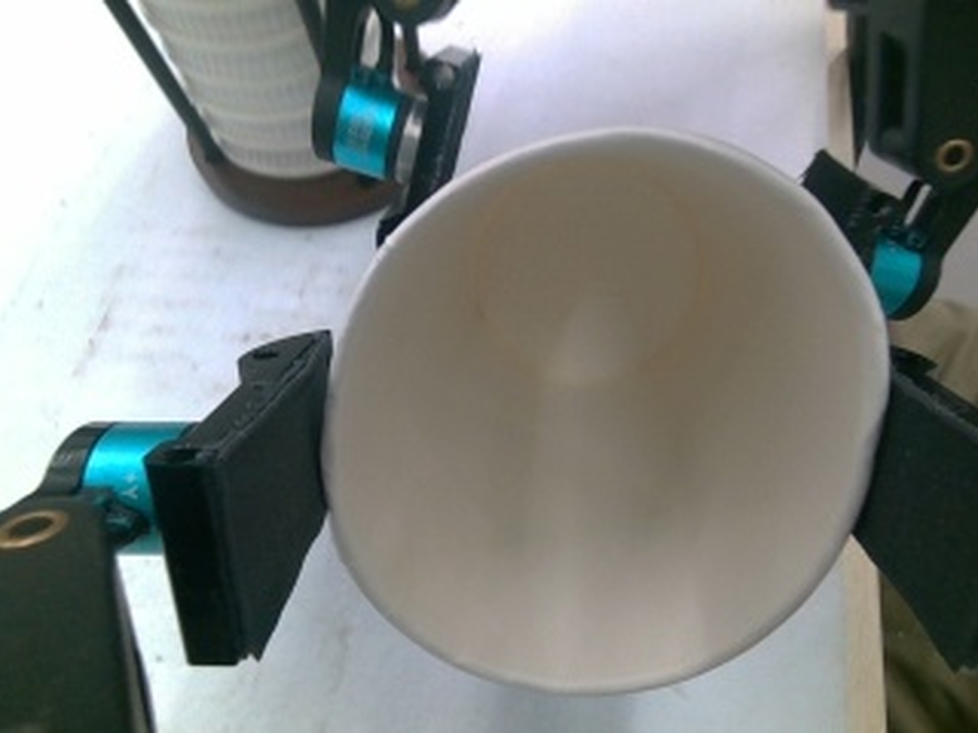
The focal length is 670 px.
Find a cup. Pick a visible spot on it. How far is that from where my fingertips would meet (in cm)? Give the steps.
Where the fingertips would meet: at (573, 409), depth ≈ 11.4 cm
Cup: at (609, 404), depth ≈ 13.9 cm
Ahead = object depth − fingertip depth = 13.9 − 11.4 = 2.5 cm
Right of the fingertips ≈ 1.0 cm
Down from the fingertips ≈ 0.1 cm
Total distance = √(ahead² + right² + down²) = √(2.5² + 1.0² + 0.1²) = 2.7 cm
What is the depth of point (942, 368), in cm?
31.8
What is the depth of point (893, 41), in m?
0.103
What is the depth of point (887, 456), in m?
0.085
